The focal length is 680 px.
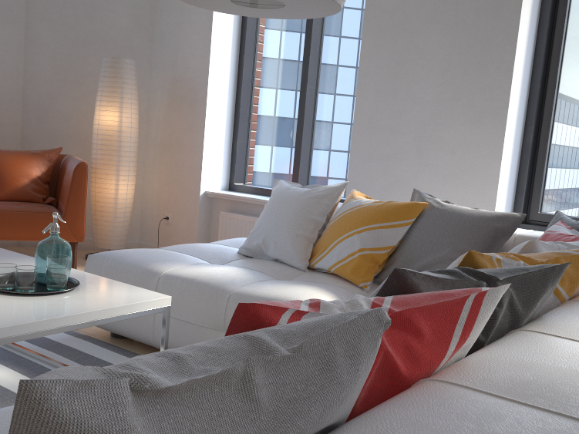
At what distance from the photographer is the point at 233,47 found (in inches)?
213

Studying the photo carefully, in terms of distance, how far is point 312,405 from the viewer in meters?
0.71

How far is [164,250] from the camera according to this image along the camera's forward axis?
350cm

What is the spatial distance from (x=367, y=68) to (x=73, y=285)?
266cm

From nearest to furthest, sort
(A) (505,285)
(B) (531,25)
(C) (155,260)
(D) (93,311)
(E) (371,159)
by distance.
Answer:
(A) (505,285)
(D) (93,311)
(C) (155,260)
(B) (531,25)
(E) (371,159)

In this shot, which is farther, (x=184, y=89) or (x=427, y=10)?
(x=184, y=89)

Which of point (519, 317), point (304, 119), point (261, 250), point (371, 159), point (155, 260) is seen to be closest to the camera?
point (519, 317)

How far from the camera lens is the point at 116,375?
574mm

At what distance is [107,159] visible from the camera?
16.7 ft

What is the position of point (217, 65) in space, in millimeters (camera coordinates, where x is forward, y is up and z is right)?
(5296, 1172, -555)

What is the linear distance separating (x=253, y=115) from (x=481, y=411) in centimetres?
490

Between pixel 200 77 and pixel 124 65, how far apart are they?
58 centimetres

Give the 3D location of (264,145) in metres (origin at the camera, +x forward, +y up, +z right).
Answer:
(5.53, 0.58, -0.21)

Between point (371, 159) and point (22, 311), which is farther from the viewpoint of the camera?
point (371, 159)

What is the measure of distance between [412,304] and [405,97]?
339 cm

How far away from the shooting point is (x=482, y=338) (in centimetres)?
130

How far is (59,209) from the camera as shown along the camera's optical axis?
4597 mm

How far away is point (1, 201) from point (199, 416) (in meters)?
4.31

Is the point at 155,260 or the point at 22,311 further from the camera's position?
the point at 155,260

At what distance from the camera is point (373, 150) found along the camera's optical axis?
4.45m

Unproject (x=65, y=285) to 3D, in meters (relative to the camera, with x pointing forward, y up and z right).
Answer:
(2.38, -0.24, -0.79)

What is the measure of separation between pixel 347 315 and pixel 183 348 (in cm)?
21

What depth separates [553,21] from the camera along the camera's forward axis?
13.8ft
